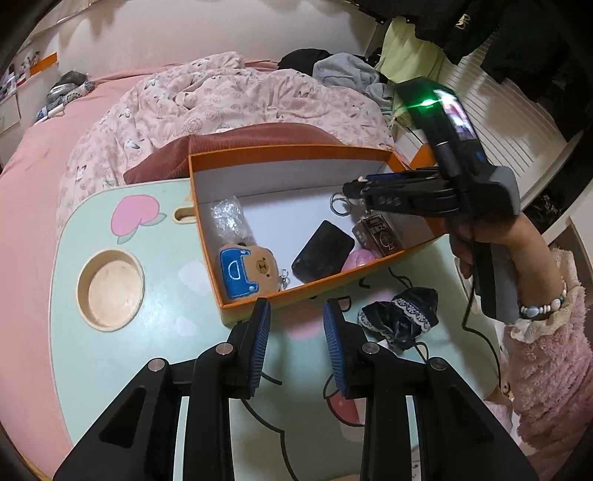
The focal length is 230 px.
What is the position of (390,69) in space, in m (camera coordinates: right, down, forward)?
(0.407, -0.764, 0.683)

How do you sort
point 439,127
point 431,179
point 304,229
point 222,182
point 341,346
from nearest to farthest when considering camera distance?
point 341,346 → point 439,127 → point 431,179 → point 222,182 → point 304,229

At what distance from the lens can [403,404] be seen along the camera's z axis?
0.160 ft

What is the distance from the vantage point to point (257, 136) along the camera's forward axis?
0.281 metres

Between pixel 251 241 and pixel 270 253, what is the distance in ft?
0.117

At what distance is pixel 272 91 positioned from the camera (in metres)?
0.682

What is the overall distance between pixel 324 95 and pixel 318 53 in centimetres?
39.8

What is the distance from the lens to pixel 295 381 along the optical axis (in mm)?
166

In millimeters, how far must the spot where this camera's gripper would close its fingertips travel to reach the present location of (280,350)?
69

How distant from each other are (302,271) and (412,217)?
0.496 ft

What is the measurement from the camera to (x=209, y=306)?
0.582 feet

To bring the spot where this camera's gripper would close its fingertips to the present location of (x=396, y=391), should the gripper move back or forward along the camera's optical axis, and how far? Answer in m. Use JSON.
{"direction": "back", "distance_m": 0.076}

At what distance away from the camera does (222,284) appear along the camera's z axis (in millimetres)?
171

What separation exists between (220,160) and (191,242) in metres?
0.081

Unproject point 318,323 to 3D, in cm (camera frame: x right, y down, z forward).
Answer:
(2.1, 6.8, 19.7)

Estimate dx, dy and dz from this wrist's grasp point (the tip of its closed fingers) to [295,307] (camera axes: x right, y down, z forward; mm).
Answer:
(1, 19, 69)

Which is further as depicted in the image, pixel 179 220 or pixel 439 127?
pixel 179 220

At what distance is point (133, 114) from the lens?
493 mm

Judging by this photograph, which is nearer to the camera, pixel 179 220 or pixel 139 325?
pixel 139 325

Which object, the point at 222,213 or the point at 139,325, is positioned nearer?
the point at 139,325

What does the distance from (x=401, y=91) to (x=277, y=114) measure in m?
0.685

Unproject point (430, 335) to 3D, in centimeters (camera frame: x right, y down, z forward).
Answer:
(16.0, 10.4, 22.2)

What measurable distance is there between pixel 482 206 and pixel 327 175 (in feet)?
0.604

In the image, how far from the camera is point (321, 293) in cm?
21.3

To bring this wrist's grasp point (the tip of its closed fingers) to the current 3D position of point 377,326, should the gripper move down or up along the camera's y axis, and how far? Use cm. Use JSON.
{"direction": "down", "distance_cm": 3.0}

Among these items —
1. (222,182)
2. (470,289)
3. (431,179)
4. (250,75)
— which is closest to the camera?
(431,179)

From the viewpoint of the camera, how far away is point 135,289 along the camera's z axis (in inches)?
6.49
